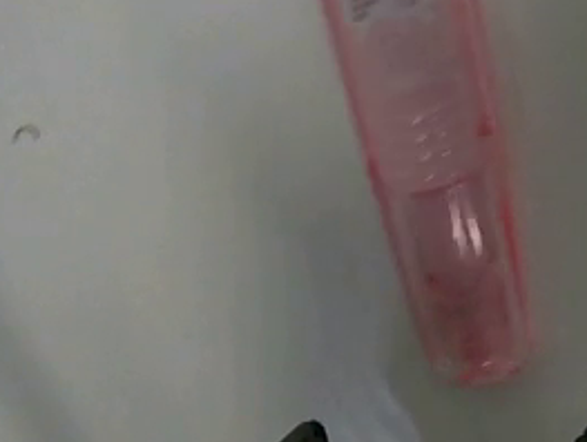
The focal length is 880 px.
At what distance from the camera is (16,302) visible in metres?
0.197

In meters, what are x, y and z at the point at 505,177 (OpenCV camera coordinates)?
(0.038, -0.008, 0.157)

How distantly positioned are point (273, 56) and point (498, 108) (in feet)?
0.145

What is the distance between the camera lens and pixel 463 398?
6.41 inches

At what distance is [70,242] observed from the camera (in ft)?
0.629

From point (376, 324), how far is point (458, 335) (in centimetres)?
1.8

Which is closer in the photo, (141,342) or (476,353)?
(476,353)

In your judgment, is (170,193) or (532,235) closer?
(532,235)

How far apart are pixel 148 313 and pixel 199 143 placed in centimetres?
3.6

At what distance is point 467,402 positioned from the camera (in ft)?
0.533

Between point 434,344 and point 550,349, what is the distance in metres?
0.022

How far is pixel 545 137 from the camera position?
155mm

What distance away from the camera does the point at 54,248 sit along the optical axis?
0.634ft

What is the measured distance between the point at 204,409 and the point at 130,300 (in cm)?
2.7

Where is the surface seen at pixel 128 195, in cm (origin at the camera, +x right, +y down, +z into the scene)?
(-3.2, -0.5, 18.6)

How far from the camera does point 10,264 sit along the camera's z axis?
0.198m

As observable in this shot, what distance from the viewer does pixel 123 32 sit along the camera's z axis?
0.604 feet

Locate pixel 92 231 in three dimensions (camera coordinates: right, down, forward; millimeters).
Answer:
(-40, 3, 190)

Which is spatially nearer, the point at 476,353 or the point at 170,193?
the point at 476,353

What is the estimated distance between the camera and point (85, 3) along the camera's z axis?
0.613 feet

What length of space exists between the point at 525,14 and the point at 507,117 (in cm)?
1.8
